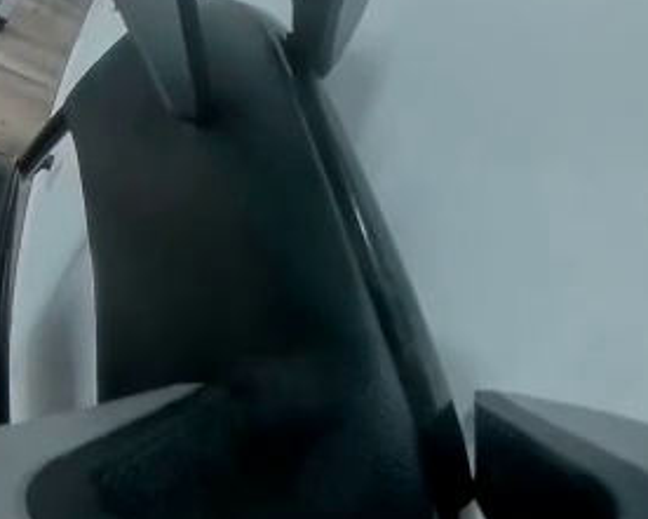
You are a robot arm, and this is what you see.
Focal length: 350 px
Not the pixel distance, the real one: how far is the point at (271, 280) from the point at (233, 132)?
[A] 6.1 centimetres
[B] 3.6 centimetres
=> [A] 6.1 centimetres
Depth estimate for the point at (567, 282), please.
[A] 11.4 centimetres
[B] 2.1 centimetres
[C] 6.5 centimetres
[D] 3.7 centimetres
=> [A] 11.4 centimetres
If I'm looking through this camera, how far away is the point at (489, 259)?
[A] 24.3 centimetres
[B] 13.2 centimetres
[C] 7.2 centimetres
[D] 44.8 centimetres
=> [B] 13.2 centimetres
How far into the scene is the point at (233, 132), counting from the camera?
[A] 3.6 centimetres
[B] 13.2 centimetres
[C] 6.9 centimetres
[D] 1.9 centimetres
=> [B] 13.2 centimetres
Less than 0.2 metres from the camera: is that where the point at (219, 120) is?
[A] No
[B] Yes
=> [B] Yes
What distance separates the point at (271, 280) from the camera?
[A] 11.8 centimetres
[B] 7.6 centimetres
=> [A] 11.8 centimetres
